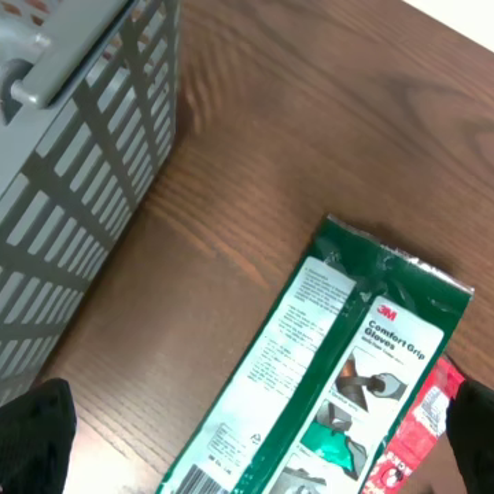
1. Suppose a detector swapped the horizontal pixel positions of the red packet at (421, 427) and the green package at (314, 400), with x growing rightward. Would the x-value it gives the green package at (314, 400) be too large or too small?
too large
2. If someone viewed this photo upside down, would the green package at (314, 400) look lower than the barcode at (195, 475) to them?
yes
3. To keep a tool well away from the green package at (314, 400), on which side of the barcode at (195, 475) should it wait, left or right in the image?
left
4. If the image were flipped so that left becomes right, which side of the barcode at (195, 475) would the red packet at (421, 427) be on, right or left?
left
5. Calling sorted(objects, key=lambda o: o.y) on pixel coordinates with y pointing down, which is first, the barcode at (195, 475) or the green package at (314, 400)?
the green package
